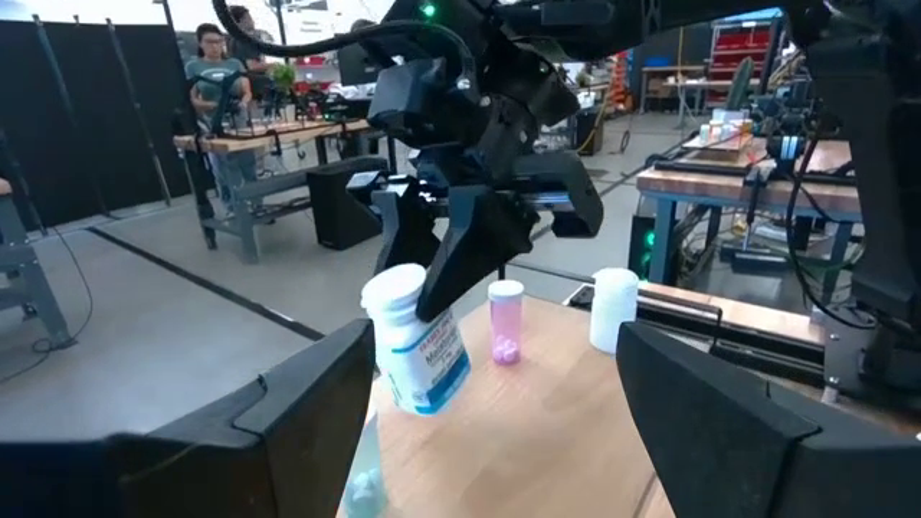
(1) I want to add a text label beside the white cap at 392,289 on its side away from the gripper. Should it go to the left or right of the white cap at 392,289?
Solution: left
(2) Camera's-eye view: which sideways move, left or right, would carry the gripper clear of the white cap at 392,289?
Solution: right
